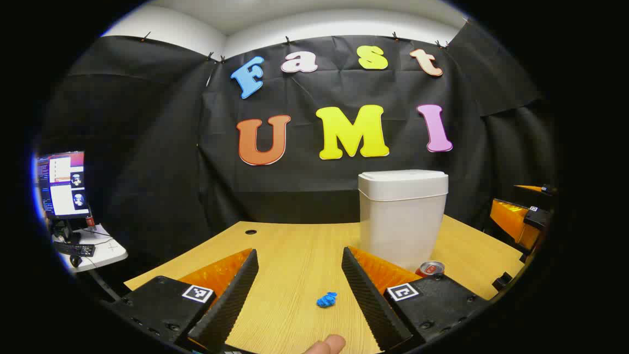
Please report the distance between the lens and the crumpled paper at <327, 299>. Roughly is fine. approx. 25 cm
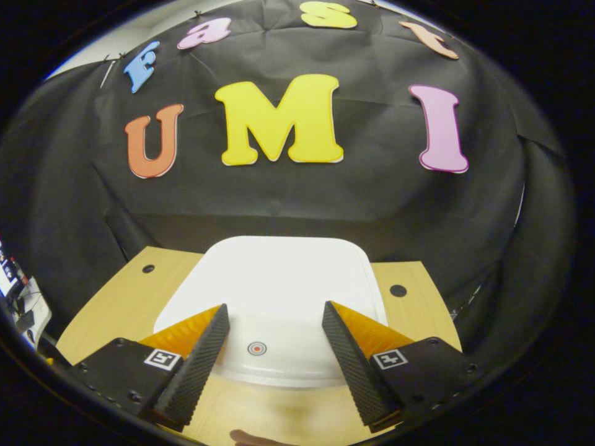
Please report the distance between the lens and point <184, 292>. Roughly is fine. approx. 17 cm
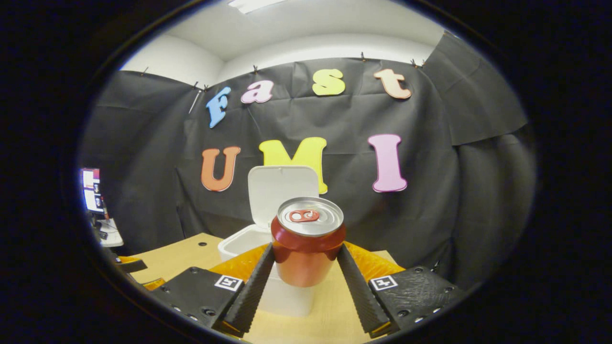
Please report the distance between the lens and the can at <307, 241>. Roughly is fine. approx. 10 cm
